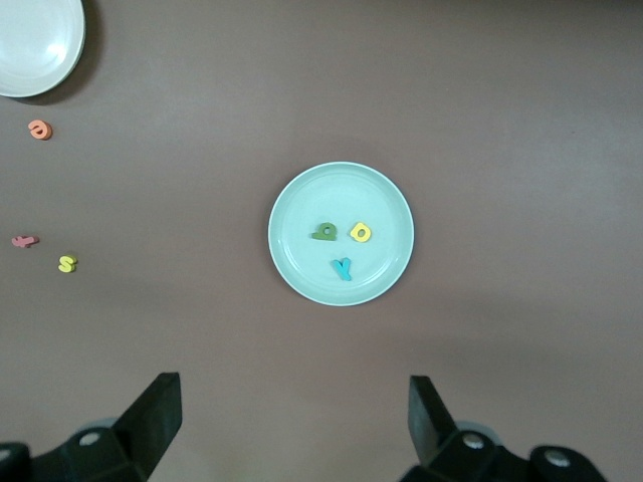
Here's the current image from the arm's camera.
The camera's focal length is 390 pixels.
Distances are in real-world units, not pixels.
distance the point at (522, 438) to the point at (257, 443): 41.1 cm
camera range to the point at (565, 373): 57.3 cm
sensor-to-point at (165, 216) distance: 56.1 cm
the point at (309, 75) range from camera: 52.4 cm
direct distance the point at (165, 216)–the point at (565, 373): 63.3 cm
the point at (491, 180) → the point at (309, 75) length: 28.8 cm
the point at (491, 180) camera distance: 53.6 cm
